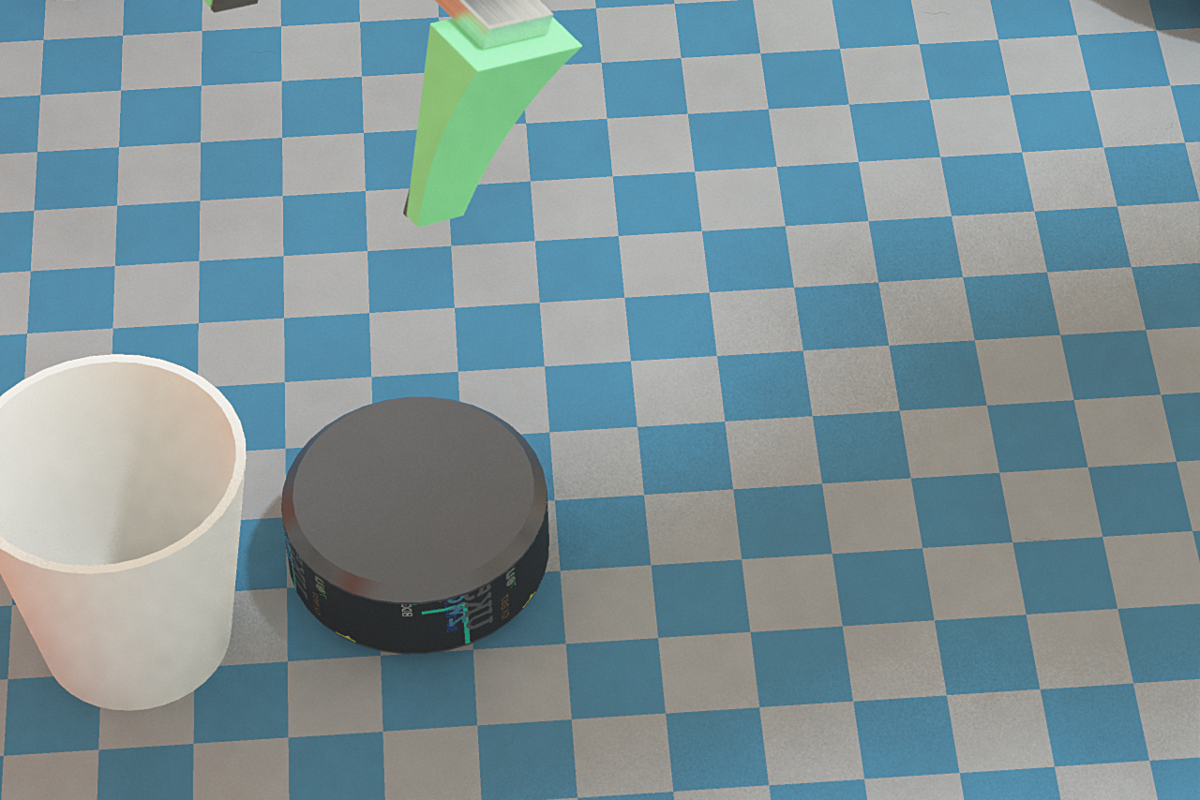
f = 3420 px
**Question:** Can you measure the can at [416, 525] to the cup at [114, 500]? (in cm)
**Answer:** About 9.9 cm

**Question:** Of the point at [234, 535] and the point at [887, 205], which lies nearer to the camera?
**Answer:** The point at [234, 535]

**Question:** How far does the can at [416, 525] lie from the point of view of this shot? (in cm)
**Answer:** About 108.0 cm

**Question:** Is the point at [679, 627] nearer to the point the photo was taken from than the point at [208, 84]? Write 1 for yes and 0 for no.
**Answer:** 1

**Question:** How far is the point at [252, 468] located from the point at [208, 84]? (in cm)
**Answer:** About 18.7 cm

